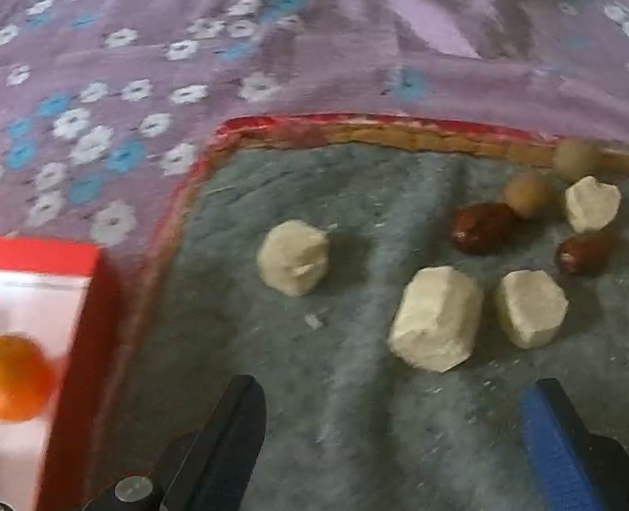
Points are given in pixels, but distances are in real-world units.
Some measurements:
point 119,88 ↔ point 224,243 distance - 148mm
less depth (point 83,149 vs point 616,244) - Point 616,244
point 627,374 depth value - 175mm
